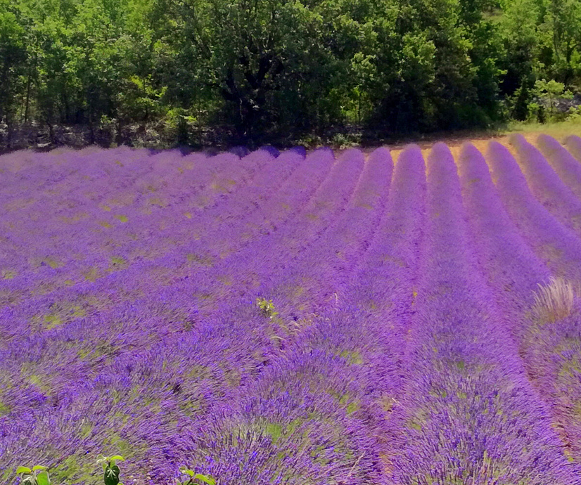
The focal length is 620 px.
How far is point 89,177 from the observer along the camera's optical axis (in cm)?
1760

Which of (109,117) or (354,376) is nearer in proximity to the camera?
(354,376)

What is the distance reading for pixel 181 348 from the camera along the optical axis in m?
5.52

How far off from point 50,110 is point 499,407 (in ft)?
89.3

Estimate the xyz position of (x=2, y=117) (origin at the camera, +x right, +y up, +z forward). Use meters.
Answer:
(-12.85, 5.67, 28.96)

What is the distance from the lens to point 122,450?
13.1 ft

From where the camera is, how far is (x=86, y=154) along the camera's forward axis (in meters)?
21.8

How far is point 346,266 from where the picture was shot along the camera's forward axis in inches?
357

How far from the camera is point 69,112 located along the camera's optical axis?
94.2 ft

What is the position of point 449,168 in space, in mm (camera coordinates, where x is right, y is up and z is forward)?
(4795, 2232, 18210)

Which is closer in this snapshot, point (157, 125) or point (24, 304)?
point (24, 304)

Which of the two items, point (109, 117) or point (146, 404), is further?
point (109, 117)

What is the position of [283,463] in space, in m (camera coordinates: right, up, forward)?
(-0.04, -1.35, 3.85)

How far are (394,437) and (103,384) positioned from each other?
87.5 inches

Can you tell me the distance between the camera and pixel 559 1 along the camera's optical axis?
109ft

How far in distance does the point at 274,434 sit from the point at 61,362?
2.13 m

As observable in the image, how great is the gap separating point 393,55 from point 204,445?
24225mm

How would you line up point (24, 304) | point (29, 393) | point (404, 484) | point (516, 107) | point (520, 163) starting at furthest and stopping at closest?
point (516, 107), point (520, 163), point (24, 304), point (29, 393), point (404, 484)

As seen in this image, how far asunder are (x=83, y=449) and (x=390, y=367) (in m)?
2.99

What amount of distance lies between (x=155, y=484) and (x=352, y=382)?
1.81 meters

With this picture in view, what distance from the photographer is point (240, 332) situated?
616 centimetres

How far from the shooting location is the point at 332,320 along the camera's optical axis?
259 inches

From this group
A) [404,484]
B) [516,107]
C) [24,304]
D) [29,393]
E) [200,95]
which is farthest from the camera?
[516,107]
